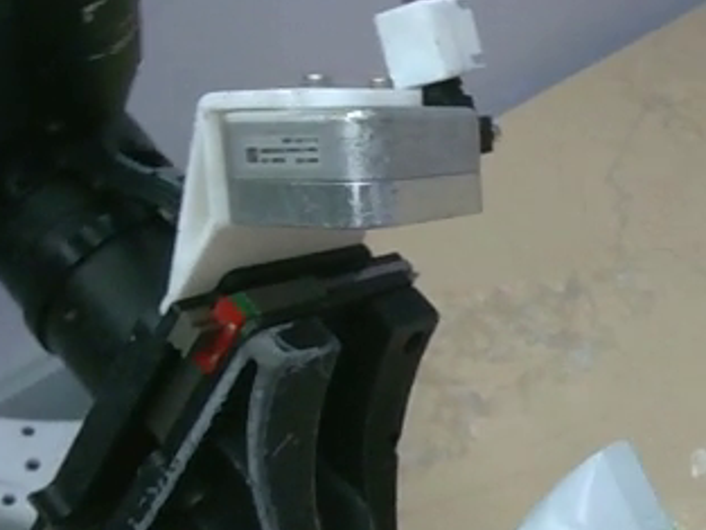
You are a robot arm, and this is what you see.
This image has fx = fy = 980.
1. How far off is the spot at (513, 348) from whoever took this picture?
627mm.
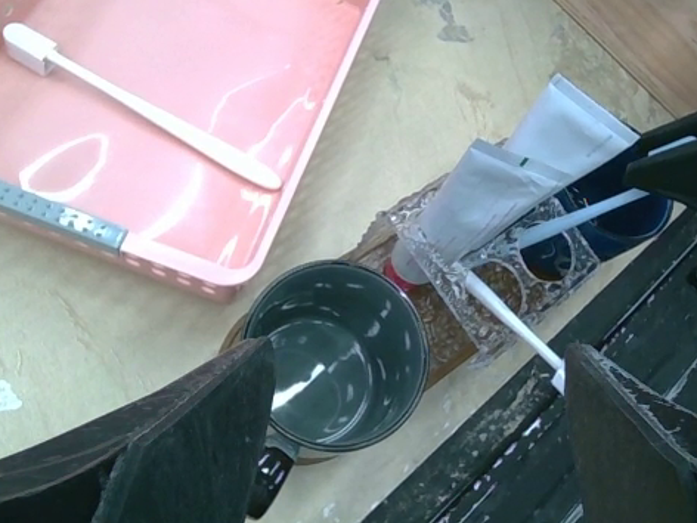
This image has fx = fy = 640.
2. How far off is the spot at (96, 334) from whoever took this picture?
393mm.
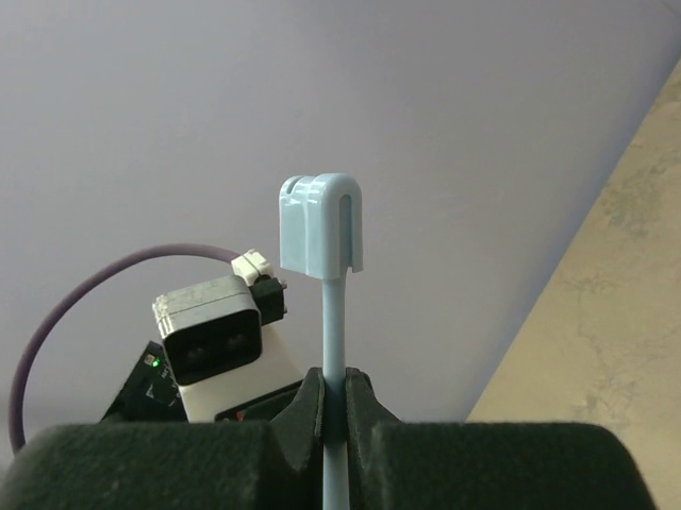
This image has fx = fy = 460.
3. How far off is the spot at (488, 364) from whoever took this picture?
715mm.
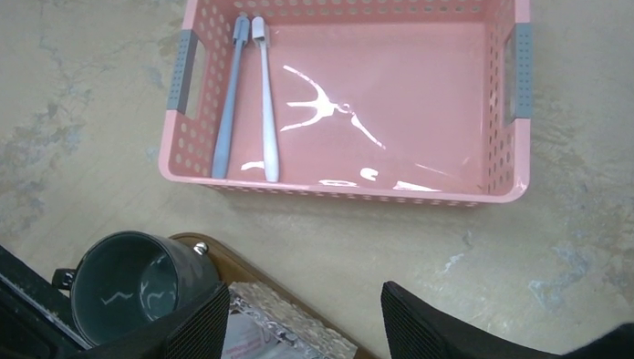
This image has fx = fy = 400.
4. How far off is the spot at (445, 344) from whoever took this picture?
79mm.
